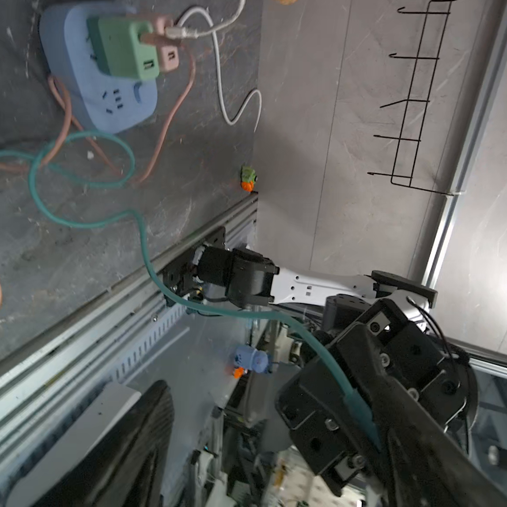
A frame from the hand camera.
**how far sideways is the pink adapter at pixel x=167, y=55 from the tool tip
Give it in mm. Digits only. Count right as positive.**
-96

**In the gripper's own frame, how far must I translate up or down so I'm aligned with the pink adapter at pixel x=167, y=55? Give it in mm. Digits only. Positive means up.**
99

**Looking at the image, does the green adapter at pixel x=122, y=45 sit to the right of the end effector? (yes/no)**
No.

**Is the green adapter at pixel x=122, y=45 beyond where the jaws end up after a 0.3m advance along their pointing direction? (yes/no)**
No.

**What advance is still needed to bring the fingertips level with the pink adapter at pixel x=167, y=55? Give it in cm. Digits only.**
24.6

